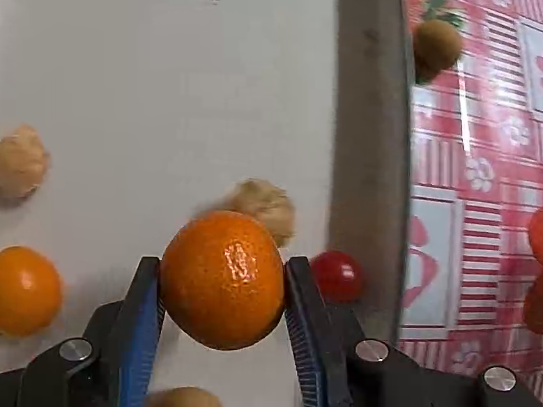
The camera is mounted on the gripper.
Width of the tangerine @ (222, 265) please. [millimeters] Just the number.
32
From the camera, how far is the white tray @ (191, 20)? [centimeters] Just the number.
20.3
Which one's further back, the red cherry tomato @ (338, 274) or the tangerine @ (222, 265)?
red cherry tomato
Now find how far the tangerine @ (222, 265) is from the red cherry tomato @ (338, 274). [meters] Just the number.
0.079
